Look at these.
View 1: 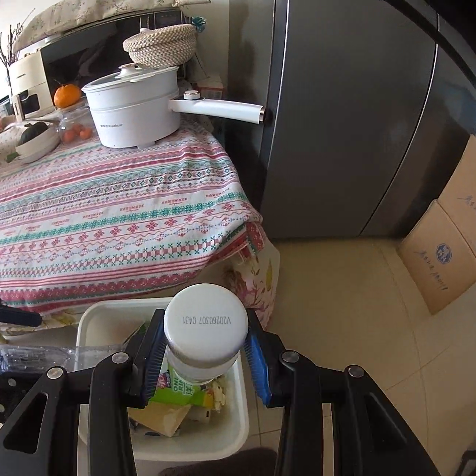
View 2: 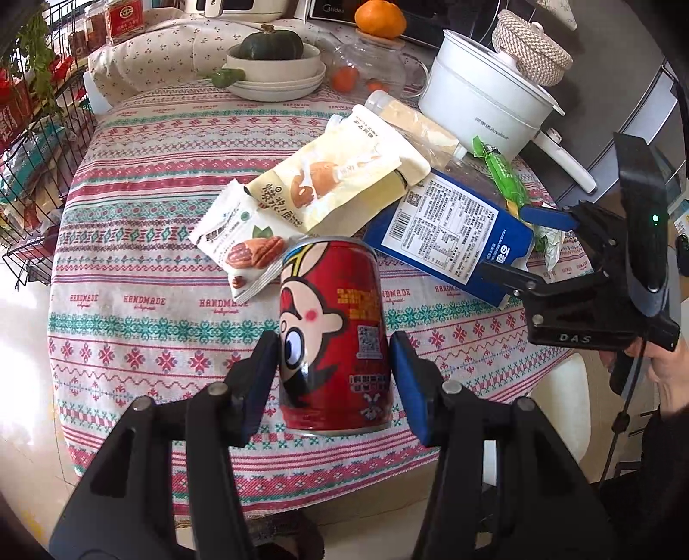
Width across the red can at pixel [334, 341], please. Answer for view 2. around 4.5 cm
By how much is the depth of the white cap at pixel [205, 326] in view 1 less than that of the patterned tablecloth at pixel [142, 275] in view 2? 8.3 cm
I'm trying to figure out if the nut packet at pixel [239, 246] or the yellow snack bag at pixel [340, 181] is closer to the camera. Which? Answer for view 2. the nut packet
